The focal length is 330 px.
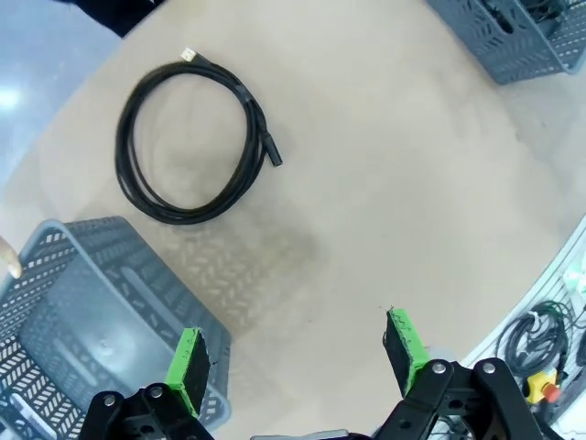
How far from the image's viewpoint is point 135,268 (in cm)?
28.1

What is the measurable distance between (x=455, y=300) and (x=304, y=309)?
0.640 feet

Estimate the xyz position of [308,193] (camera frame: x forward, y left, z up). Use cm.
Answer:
(34.7, -1.6, 3.2)

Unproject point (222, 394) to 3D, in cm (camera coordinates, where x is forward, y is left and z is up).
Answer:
(24.2, 5.7, -13.8)

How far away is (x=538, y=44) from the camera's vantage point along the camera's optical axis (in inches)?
8.85

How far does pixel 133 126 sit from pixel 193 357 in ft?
0.939

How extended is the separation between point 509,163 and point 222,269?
0.378 metres

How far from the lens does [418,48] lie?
1.081 feet

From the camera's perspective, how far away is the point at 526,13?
20.8cm

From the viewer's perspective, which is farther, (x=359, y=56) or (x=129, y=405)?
(x=359, y=56)

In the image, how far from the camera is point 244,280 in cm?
35.8

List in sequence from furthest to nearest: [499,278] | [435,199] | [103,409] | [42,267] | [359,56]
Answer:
[499,278] > [435,199] > [359,56] > [42,267] > [103,409]

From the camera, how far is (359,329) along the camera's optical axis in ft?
1.236

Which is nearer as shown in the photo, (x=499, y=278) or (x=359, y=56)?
(x=359, y=56)

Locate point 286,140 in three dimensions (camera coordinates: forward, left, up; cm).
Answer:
(33.7, 0.7, 8.7)

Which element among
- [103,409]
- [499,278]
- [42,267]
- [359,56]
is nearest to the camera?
[103,409]

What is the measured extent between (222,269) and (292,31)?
27.1 centimetres

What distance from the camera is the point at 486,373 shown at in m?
0.084

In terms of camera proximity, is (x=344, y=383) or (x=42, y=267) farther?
(x=344, y=383)

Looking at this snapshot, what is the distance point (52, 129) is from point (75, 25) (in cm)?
125.7

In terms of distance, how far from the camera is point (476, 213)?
0.364 m

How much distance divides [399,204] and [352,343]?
0.173 meters

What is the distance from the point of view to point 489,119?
347mm
